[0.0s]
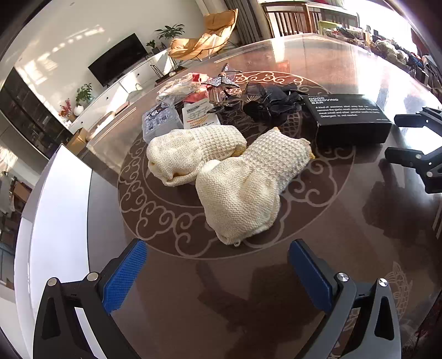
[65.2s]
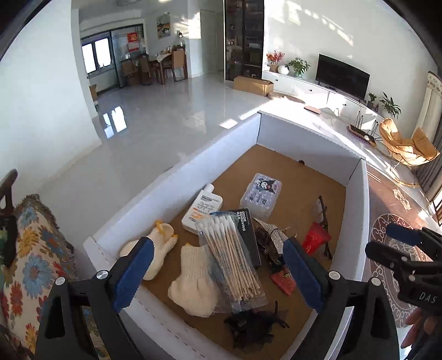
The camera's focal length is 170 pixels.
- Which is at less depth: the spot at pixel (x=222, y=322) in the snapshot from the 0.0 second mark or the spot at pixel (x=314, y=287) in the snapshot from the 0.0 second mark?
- For the spot at pixel (x=222, y=322) in the snapshot from the 0.0 second mark versus the spot at pixel (x=314, y=287) in the snapshot from the 0.0 second mark, closer to the camera is the spot at pixel (x=314, y=287) in the snapshot from the 0.0 second mark.
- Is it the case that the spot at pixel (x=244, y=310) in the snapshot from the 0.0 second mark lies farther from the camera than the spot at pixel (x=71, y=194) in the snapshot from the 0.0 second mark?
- Nope
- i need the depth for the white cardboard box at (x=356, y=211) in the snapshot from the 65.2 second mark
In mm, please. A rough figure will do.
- Relative to the camera, the white cardboard box at (x=356, y=211) in the snapshot from the 65.2 second mark sits at a depth of 224 mm.
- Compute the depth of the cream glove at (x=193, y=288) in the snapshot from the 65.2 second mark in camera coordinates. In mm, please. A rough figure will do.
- The camera sees the cream glove at (x=193, y=288) in the snapshot from the 65.2 second mark at a depth of 178 mm.
